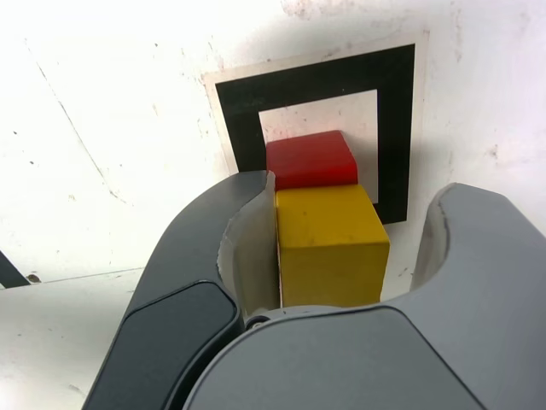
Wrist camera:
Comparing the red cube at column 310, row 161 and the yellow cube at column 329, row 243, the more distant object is the red cube.
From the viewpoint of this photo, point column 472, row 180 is 0.199 metres away.
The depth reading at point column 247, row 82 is 0.164 metres.
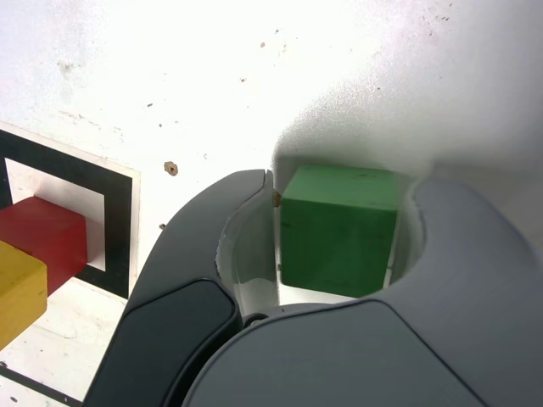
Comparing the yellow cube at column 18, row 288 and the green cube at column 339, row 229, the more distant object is the yellow cube.
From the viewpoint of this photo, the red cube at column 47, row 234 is 0.186 metres away.
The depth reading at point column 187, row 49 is 0.142 metres.
